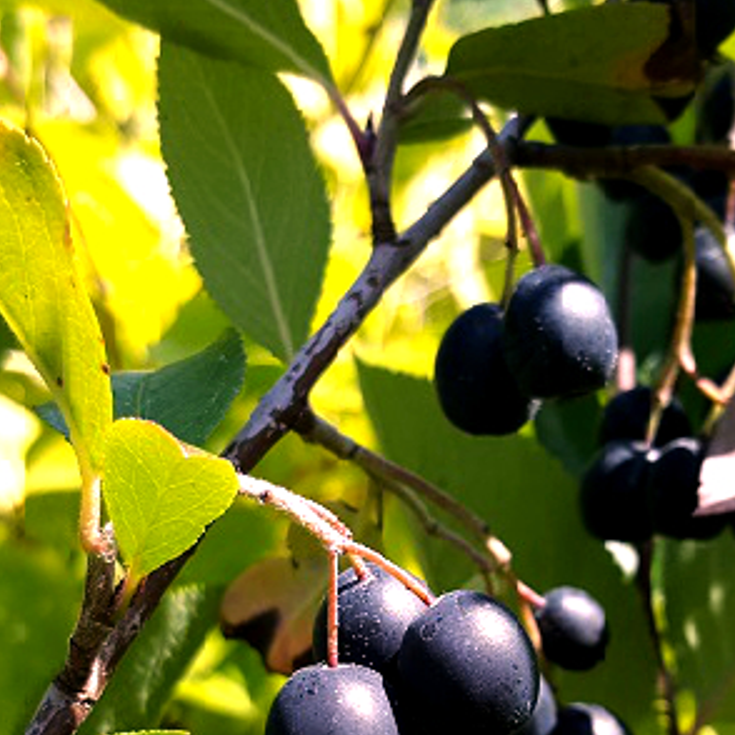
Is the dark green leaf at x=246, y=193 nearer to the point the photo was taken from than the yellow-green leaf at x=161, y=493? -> No.
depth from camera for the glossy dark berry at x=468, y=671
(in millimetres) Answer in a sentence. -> The camera depth at the glossy dark berry at x=468, y=671 is 148 mm.
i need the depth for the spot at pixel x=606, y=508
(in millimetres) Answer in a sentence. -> Seen from the camera, the spot at pixel x=606, y=508 lies at a depth of 190 mm.
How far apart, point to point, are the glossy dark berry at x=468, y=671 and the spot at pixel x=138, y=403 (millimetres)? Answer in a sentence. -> The direct distance between the glossy dark berry at x=468, y=671 and the spot at pixel x=138, y=403 works out to 31 mm.
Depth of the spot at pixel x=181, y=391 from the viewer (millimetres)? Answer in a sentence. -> The depth of the spot at pixel x=181, y=391 is 161 mm.
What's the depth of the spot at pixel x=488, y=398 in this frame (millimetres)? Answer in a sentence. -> The distance between the lens and the spot at pixel x=488, y=398 is 176 mm.
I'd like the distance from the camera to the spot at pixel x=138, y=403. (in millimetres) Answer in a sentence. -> The image puts the spot at pixel x=138, y=403 at a depth of 160 mm.
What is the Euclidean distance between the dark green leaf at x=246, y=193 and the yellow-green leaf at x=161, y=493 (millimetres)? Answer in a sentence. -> Going straight from the dark green leaf at x=246, y=193 to the yellow-green leaf at x=161, y=493 covers 56 mm.
